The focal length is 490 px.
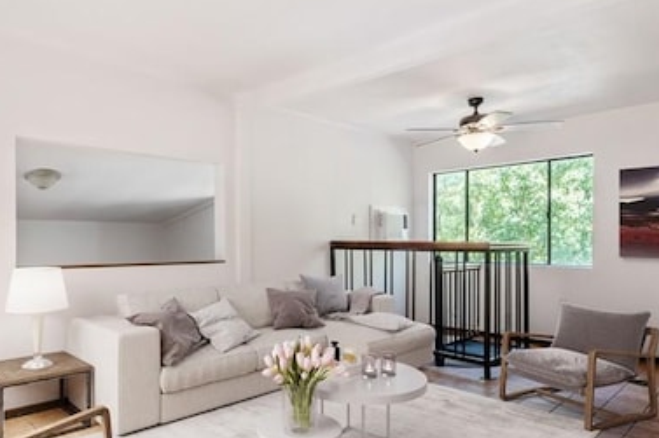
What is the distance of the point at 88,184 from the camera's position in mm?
4278

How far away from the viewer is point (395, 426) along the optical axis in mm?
3270

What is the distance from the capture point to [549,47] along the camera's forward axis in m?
3.91

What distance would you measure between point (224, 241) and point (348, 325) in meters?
1.49

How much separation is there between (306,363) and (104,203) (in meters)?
3.30

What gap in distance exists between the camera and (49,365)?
3.03m

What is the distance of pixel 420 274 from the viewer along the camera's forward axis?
7.11 meters

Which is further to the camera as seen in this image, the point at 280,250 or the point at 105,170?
the point at 280,250

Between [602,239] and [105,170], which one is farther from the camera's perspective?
[602,239]

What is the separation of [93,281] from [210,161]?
1.63 meters

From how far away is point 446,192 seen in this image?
23.6 ft

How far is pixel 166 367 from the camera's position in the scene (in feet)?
10.4

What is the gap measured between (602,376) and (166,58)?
158 inches

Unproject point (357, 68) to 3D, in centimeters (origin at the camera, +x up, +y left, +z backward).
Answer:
(123, -20, -412)

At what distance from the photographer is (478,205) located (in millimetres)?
6849

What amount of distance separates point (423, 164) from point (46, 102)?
5.16 m

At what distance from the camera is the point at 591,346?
13.1ft

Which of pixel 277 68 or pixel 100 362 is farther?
pixel 277 68

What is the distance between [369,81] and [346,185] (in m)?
2.11

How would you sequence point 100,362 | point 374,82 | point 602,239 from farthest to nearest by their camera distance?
point 602,239 → point 374,82 → point 100,362

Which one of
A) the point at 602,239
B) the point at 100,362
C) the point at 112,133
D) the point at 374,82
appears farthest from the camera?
the point at 602,239

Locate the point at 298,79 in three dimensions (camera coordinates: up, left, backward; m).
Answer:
(1.29, 0.32, -4.56)

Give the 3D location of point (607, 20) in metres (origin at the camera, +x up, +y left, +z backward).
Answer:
(1.28, -1.77, -3.47)
